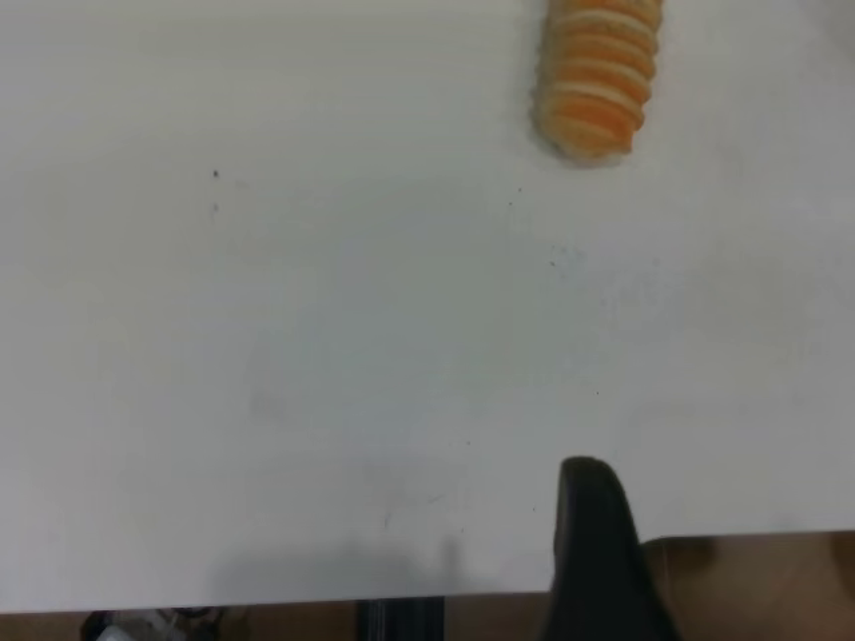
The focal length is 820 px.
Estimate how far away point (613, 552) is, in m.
0.097
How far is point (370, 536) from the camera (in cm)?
42.2
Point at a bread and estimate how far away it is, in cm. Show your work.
Position in the image: (597, 70)
Edges: (540, 69), (650, 83)
Span in the image = √((650 − 540)² + (83 − 69)²) = 111 px
True span ≈ 6.3 cm
Depth = focal length × true span ÷ span in the image = 820 × 6.3 ÷ 111 = 46.5 cm
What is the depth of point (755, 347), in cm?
46.3
